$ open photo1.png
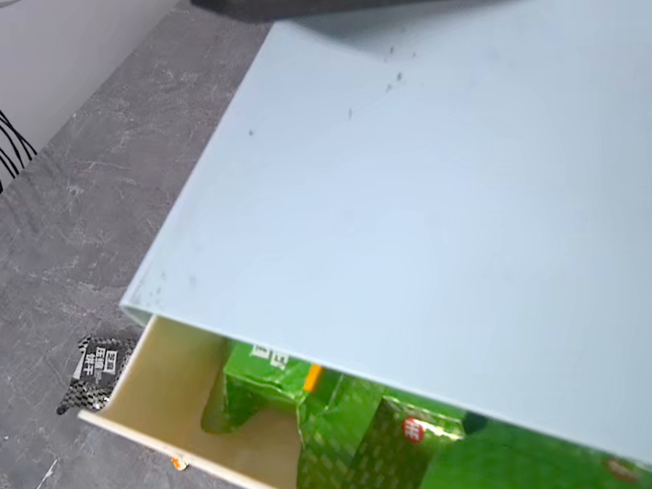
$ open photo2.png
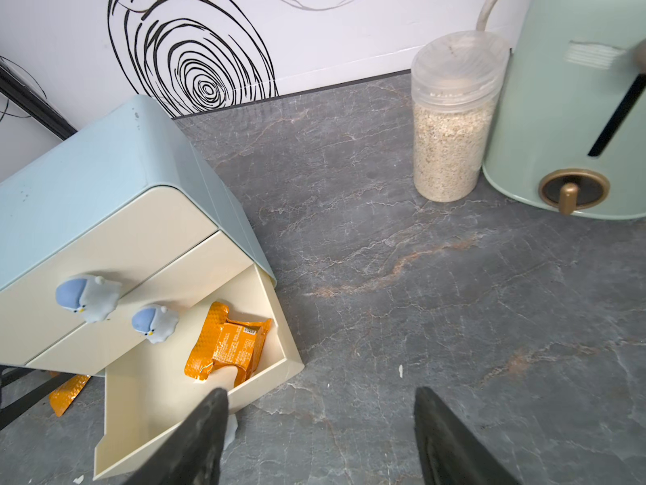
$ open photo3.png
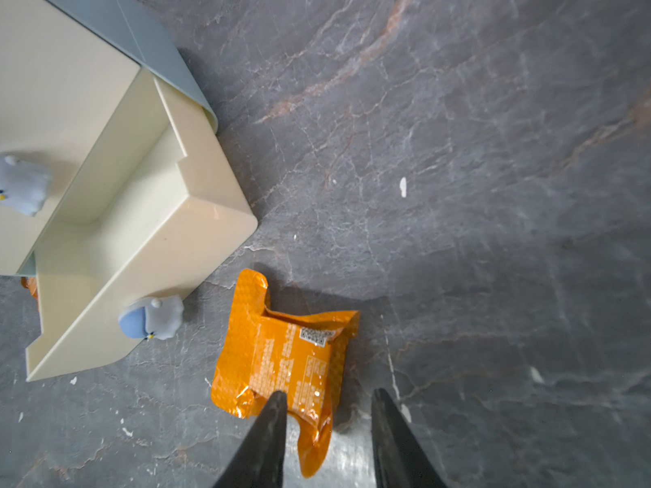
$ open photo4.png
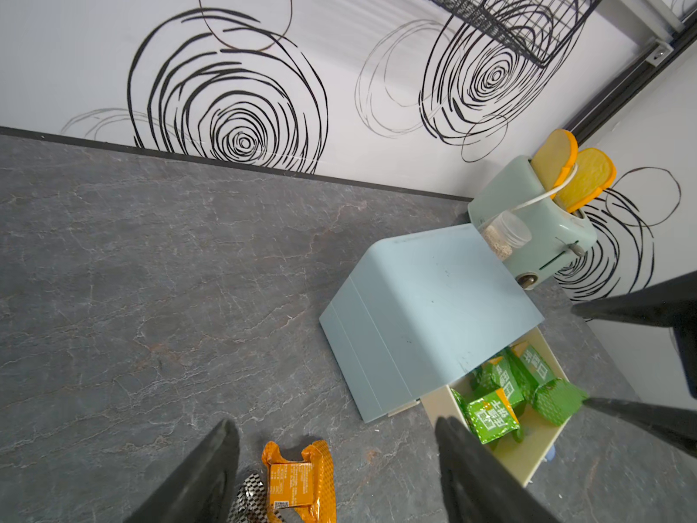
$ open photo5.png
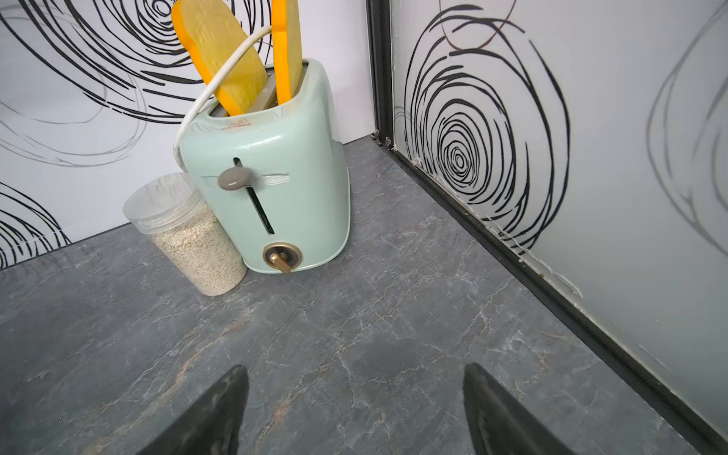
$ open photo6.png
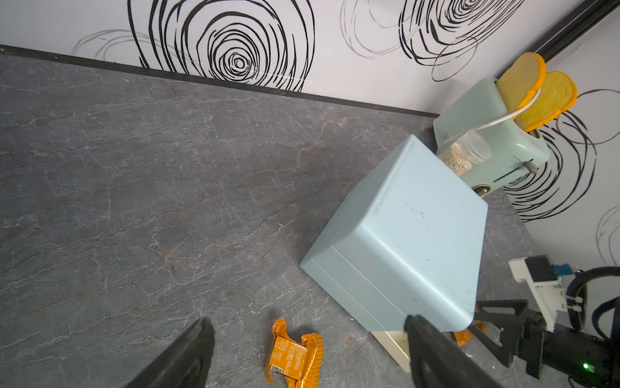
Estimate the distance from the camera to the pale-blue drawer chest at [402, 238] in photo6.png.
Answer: 21.5 centimetres
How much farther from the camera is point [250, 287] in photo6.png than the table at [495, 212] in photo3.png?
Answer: 19.2 centimetres
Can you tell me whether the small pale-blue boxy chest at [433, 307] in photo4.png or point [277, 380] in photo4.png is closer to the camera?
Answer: the small pale-blue boxy chest at [433, 307] in photo4.png
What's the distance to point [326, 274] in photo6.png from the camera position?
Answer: 29.2 centimetres
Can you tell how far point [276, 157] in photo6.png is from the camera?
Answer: 40.4 centimetres
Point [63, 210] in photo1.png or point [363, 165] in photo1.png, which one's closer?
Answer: point [363, 165] in photo1.png
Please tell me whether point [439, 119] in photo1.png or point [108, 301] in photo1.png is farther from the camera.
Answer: point [108, 301] in photo1.png
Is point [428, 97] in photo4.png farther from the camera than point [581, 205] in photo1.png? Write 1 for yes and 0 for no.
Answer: 1
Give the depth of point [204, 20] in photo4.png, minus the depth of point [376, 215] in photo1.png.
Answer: 25.0 centimetres
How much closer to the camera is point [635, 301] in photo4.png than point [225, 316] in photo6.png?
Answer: 5.7 centimetres
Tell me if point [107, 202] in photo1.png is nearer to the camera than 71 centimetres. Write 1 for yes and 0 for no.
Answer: 1
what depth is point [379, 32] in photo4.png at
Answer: 46.3 centimetres
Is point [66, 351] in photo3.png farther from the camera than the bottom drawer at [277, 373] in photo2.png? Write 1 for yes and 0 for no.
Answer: 0
